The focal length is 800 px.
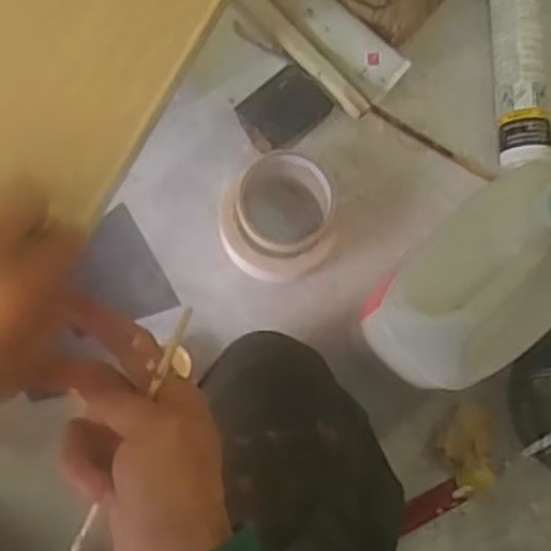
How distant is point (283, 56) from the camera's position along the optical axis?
785 mm

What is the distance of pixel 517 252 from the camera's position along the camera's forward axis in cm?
54.6

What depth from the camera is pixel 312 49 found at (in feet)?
2.562

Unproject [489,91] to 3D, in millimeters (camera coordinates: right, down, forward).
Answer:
(207, -177, 785)

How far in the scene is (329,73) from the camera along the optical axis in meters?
0.776

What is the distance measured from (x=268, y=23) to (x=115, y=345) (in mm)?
469

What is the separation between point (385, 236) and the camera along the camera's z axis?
79.0cm

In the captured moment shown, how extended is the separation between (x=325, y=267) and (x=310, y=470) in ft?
0.824

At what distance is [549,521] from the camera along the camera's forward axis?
733 millimetres

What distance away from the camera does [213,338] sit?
742mm

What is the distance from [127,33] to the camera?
1.359 feet

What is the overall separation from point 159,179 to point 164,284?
0.102 meters

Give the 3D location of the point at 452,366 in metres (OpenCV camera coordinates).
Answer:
(0.121, 0.062, 0.541)

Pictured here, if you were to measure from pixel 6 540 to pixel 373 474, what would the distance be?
13.67 inches

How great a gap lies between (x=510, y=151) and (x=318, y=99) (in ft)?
0.619

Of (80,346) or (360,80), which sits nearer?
(80,346)

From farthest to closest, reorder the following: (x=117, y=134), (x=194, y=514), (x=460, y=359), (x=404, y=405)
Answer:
(x=404, y=405) → (x=460, y=359) → (x=117, y=134) → (x=194, y=514)

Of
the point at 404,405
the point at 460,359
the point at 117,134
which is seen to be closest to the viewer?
the point at 117,134

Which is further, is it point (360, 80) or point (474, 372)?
point (360, 80)

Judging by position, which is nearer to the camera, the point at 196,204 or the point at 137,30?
the point at 137,30

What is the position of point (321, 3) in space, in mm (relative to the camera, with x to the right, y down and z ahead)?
(44, -257, 779)

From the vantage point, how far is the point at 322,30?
0.782 m

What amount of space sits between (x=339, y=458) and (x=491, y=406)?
0.733 ft
